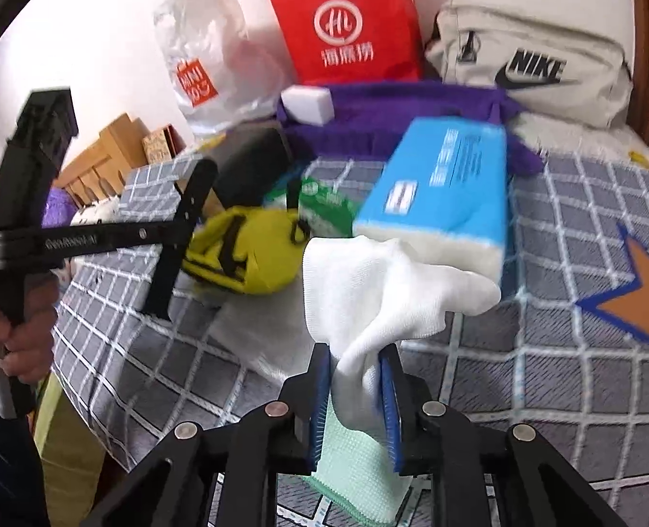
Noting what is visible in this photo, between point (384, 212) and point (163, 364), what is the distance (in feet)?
0.675

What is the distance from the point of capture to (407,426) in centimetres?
6.9

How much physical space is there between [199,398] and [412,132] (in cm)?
26.7

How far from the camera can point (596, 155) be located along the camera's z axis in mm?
234

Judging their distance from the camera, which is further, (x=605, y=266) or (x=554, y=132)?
(x=554, y=132)

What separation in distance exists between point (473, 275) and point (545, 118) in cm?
39.8

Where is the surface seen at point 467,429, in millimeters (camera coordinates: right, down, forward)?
(36, 43, 61)

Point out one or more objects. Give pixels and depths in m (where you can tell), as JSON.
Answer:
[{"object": "blue tissue pack", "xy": [439, 189], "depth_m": 0.163}, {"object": "white cloth", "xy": [387, 286], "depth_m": 0.109}, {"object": "bed", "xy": [614, 238]}]

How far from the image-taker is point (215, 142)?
0.534 m

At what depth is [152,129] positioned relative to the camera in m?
0.859

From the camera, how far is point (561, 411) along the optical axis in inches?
3.84

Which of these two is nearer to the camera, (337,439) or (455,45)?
(337,439)

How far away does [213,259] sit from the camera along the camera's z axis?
0.209 m

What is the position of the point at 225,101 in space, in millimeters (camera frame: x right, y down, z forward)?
(-195, -309, 487)

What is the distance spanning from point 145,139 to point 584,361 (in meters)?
1.186

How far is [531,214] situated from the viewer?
0.202 m

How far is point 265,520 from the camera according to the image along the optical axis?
0.134ft

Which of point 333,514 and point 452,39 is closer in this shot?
point 333,514
